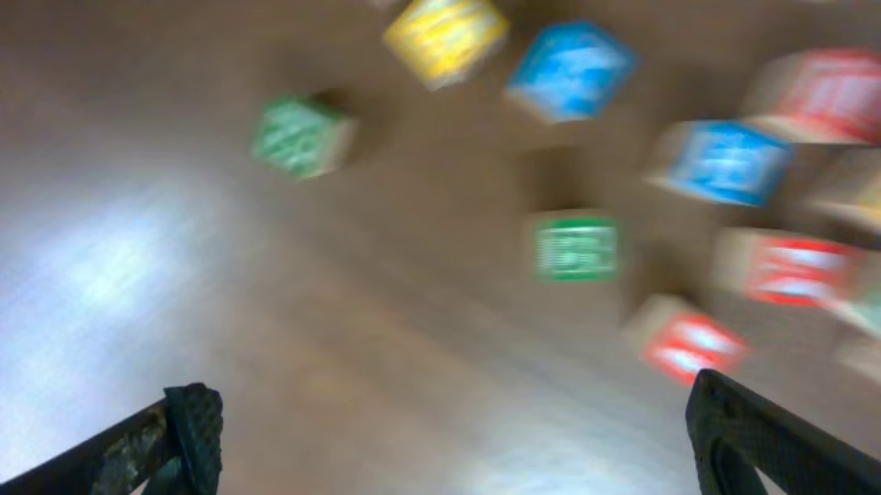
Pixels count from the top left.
To drop the wooden cube @ (815,95) out of the shot soonest, which way should the camera pan, left or right?
left
To centre the wooden cube @ (815,95) in the shot, which way should the camera pan, left or right?
right
